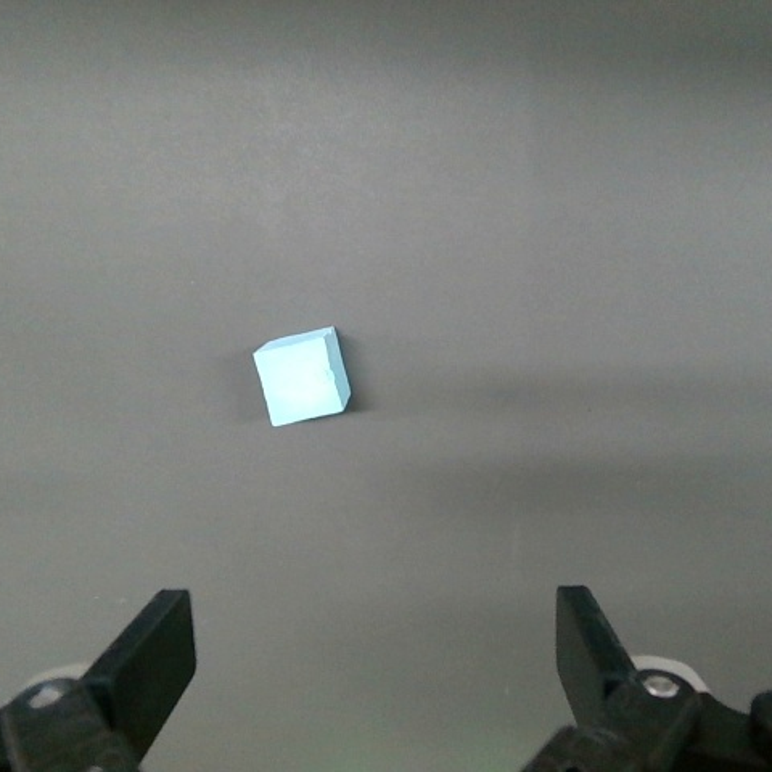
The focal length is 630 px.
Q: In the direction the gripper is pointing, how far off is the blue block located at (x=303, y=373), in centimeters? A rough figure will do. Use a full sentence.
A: Along the tool axis, the blue block located at (x=303, y=373) sits beyond the tool tip by 33cm.
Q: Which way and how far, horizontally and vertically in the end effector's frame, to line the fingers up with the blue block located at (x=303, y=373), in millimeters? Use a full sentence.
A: The alignment correction needed for the blue block located at (x=303, y=373) in the tool frame is 80mm to the left and 48mm up.
